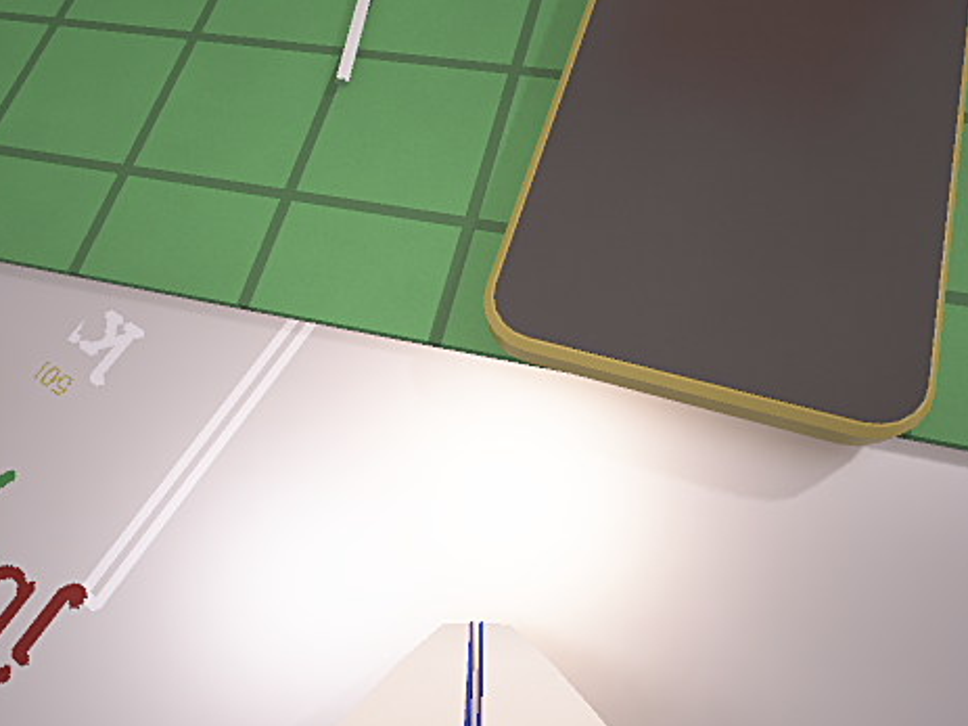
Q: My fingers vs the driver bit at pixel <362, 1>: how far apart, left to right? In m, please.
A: About 0.029 meters to the left.
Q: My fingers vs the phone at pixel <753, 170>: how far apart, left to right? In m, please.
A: About 0.051 meters to the right.
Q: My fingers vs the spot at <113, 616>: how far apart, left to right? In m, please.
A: About 0.066 meters to the left.
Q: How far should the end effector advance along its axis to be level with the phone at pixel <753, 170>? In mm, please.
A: Still 29 millimeters.
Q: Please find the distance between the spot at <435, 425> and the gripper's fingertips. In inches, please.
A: Close to 1.5 inches.
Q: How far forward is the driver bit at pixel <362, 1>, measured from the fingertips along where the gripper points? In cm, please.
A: 6.9 centimeters along the approach axis.
